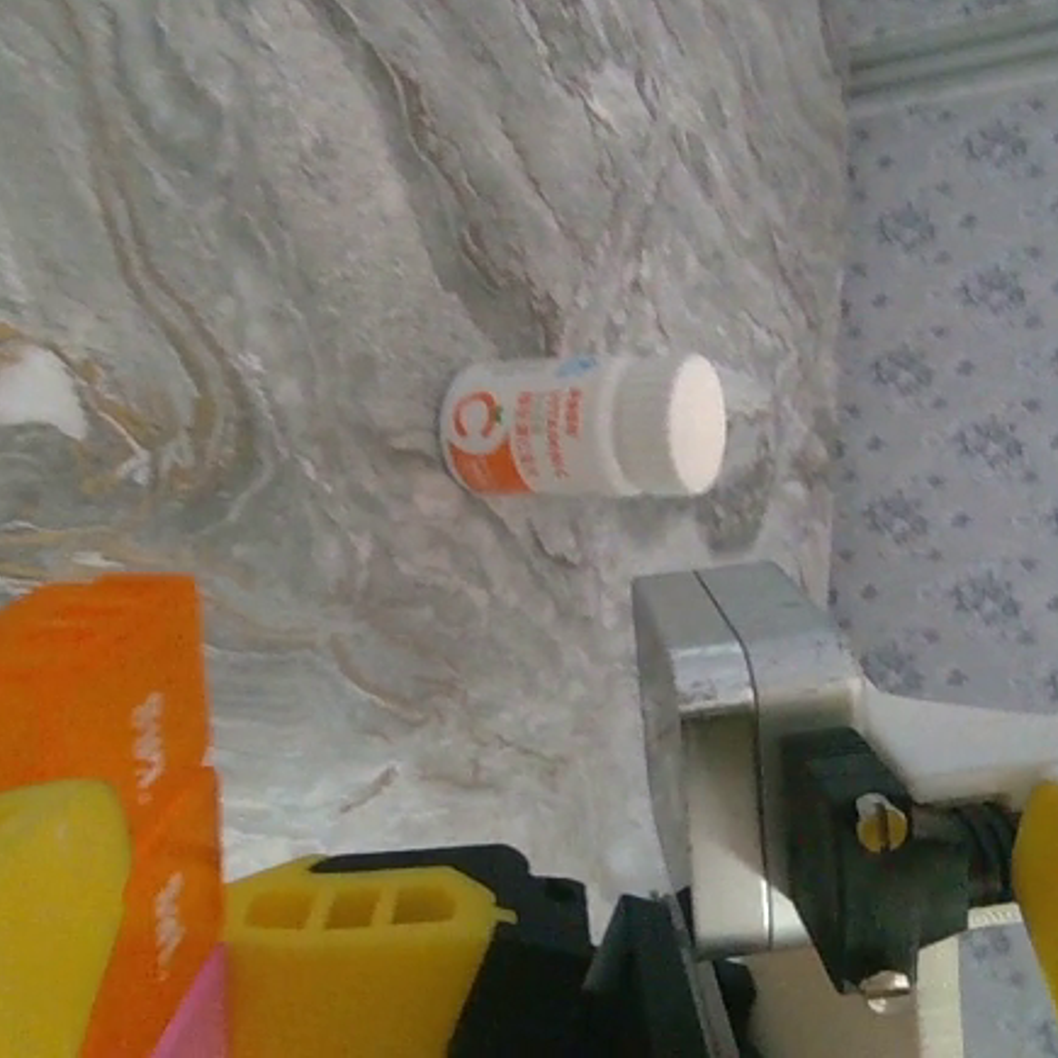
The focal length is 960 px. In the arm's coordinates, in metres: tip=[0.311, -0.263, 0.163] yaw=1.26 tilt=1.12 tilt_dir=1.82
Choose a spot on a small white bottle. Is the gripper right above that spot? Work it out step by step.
Small white bottle: pixel (582, 429)
Going straight down, the gripper lands at: (165, 759)
Gap right in the picture ≈ 0.159 m
Gap up in the picture ≈ 0.058 m
Picture right, in the arm's axes = (cos(yaw), sin(yaw)) = (cos(1.26), sin(1.26)) = (0.306, 0.952)
Picture up, in the arm's axes = (-sin(yaw), cos(yaw)) = (-0.952, 0.306)
Move = gap right × picture right + gap up × picture up = 0.159 × (0.306, 0.952) + 0.058 × (-0.952, 0.306) = (-0.007, 0.169) m
Goal = tip + move = (0.311, -0.263) + (-0.007, 0.169) = (0.304, -0.094) m
Distance to move = √((-0.007)² + 0.169²) = 0.169 m
Lined up (within 0.02 m)? 0.169 ≥ 0.02, so no
